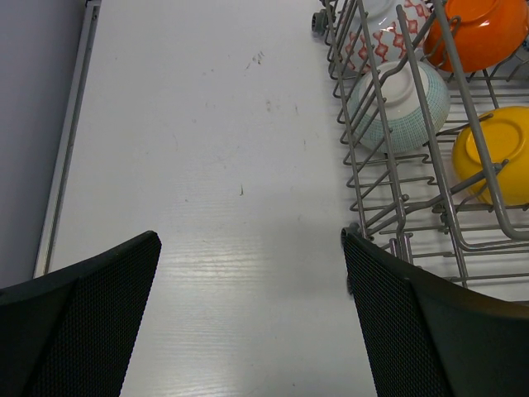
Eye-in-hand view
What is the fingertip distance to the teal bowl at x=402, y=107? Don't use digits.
twenty-seven centimetres
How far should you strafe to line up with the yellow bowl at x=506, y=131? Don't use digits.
twenty-five centimetres to the right
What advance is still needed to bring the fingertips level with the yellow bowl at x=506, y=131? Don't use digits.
eighteen centimetres
